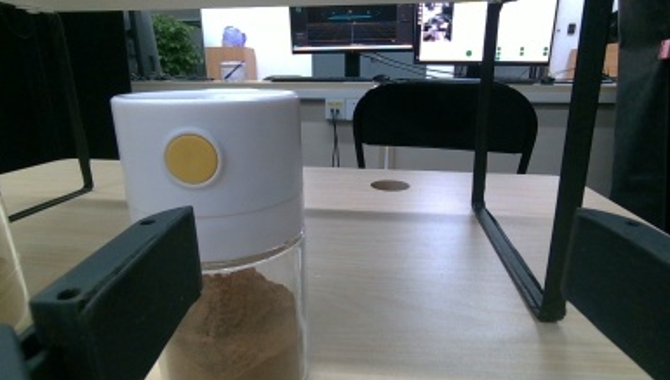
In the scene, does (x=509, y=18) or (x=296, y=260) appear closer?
(x=296, y=260)

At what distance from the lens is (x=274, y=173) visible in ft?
0.39

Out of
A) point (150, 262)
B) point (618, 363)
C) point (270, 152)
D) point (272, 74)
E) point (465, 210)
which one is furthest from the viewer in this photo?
point (272, 74)

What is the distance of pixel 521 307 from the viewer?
0.748ft

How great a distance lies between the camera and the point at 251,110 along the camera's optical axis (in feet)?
0.35

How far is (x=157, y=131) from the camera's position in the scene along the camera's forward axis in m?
0.10

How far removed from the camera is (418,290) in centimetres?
25.0

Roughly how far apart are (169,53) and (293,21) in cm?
305.3

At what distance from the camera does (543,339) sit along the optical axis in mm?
200

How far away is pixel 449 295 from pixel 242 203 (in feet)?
0.57

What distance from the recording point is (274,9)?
4434 mm

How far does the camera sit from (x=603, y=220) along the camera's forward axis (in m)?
0.07

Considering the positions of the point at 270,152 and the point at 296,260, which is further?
the point at 296,260

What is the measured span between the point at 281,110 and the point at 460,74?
184.8cm

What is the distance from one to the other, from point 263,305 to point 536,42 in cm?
186.7

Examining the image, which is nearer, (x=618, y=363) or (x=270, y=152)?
(x=270, y=152)

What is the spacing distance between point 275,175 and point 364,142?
907mm

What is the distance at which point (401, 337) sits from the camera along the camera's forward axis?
20.4 centimetres

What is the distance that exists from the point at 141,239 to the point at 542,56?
191.5 centimetres

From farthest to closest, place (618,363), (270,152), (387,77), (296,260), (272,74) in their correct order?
(272,74) → (387,77) → (618,363) → (296,260) → (270,152)

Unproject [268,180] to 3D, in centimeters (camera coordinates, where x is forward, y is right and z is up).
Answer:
(11.7, -2.0, 0.3)

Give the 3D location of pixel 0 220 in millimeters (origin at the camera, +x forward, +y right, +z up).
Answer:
(187, -163, -15)

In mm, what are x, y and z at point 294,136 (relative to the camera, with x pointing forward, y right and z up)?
(127, -13, 18)
